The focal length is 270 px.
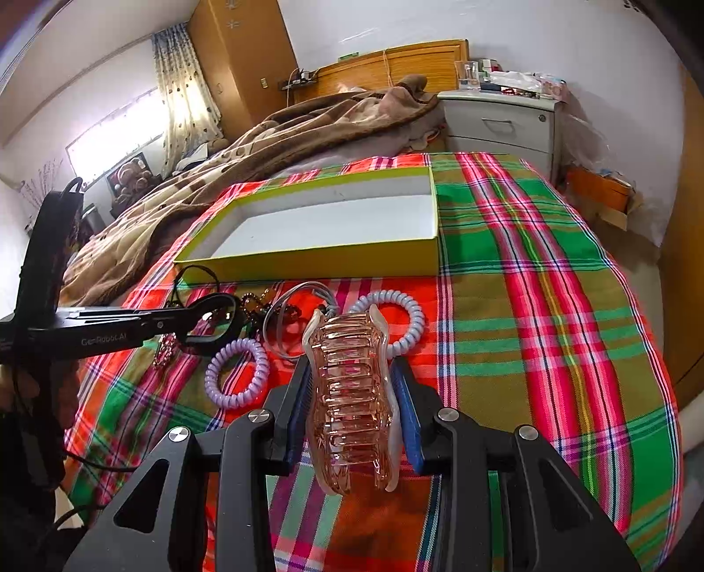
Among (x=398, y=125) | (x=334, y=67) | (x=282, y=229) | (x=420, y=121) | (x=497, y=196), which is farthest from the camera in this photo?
(x=334, y=67)

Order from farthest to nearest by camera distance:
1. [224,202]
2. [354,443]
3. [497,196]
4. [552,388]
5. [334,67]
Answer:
[334,67] > [224,202] > [497,196] > [552,388] > [354,443]

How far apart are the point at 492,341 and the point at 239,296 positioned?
0.681ft

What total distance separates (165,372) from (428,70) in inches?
57.81

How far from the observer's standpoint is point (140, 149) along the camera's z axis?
1.673 m

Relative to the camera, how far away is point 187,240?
0.376 meters

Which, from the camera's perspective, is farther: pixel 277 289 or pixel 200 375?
pixel 277 289

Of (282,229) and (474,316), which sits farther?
(282,229)

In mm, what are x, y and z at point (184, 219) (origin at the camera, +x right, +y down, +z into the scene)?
(-385, -156, 527)

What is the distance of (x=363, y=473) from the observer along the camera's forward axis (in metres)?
0.109

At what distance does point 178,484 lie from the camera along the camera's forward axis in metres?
0.041

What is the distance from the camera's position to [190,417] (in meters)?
0.147

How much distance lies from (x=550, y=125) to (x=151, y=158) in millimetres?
2775

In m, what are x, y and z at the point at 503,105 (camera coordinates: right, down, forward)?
(0.459, -0.553, 0.594)

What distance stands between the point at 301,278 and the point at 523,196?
25.7 cm

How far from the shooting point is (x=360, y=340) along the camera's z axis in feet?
0.366

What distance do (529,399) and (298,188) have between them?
331mm

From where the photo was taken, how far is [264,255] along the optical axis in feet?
0.705

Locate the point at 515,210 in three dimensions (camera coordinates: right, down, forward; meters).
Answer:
(0.166, -0.078, 0.233)

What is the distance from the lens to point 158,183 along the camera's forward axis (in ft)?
5.400

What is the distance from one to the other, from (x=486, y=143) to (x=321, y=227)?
76.6 cm

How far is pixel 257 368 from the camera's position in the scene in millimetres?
159

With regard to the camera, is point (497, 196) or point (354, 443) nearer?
point (354, 443)
